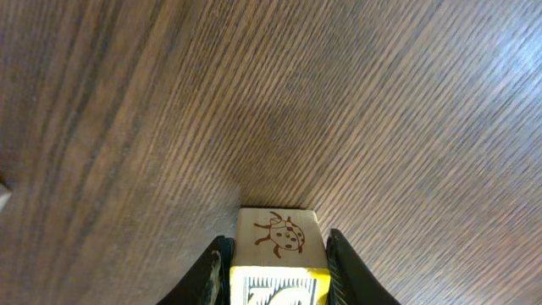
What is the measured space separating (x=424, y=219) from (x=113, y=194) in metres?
0.13

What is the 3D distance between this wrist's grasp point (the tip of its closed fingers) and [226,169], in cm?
3.5

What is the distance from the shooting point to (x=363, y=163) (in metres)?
0.10

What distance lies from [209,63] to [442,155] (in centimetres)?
9.2

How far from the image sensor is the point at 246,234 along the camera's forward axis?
9.2cm

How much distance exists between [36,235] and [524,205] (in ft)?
0.69

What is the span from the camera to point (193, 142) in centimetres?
10.7

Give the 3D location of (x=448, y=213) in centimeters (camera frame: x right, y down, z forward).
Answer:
(7.1, 2.4, 11.0)

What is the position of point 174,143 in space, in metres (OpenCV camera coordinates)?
(-0.038, -0.004, 0.108)

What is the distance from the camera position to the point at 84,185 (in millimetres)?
116

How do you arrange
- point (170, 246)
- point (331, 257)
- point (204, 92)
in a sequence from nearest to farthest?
point (331, 257) < point (204, 92) < point (170, 246)

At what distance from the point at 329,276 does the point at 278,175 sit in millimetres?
48

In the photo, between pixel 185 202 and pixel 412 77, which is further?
pixel 185 202

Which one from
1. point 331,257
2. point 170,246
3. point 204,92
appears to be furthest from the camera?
point 170,246

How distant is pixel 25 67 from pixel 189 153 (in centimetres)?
6.8

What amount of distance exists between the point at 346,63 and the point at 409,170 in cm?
4.8

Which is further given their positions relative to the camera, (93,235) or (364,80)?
(93,235)

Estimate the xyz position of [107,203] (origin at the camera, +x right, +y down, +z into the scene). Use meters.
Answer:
(-0.071, 0.022, 0.119)

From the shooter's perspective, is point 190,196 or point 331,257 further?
point 190,196

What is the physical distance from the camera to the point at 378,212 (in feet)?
0.37

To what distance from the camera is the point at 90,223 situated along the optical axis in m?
0.12

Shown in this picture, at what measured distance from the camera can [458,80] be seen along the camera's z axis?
0.307 ft

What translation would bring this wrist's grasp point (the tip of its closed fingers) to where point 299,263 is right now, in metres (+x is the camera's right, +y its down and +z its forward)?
(0.009, -0.002, -0.016)

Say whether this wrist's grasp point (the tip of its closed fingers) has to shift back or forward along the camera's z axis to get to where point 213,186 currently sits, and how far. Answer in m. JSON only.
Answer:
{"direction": "forward", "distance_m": 0.017}

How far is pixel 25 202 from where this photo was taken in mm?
121

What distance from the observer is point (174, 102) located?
0.10 meters

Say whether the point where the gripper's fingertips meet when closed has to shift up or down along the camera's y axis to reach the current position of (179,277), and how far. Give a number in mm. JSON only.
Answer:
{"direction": "down", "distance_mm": 25}
